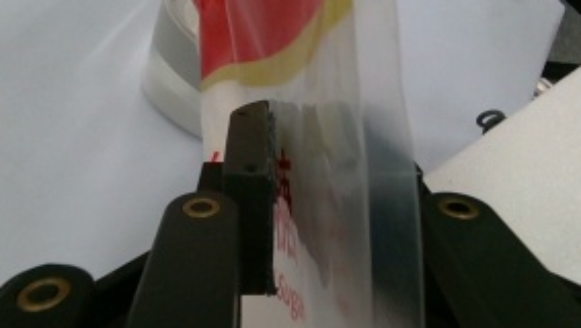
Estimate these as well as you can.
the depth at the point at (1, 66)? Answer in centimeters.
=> 23.9 cm
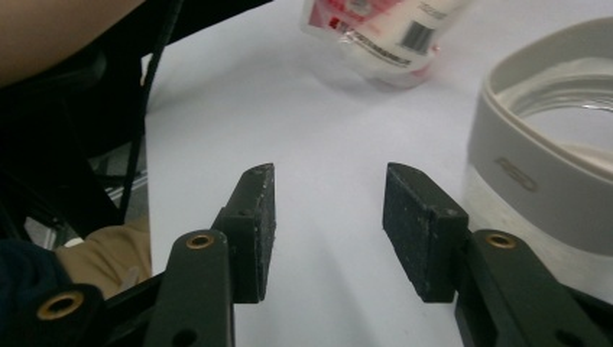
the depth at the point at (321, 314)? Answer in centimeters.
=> 17.9 cm
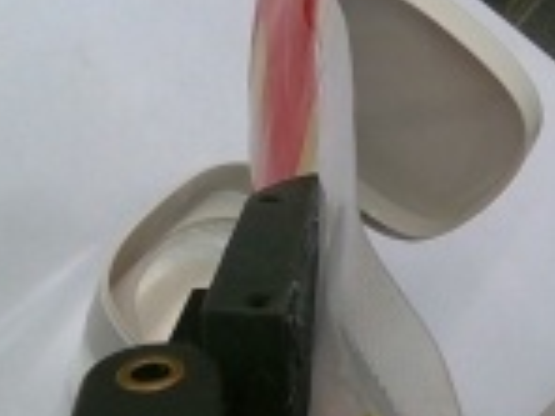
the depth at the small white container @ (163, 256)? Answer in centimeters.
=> 25.8 cm
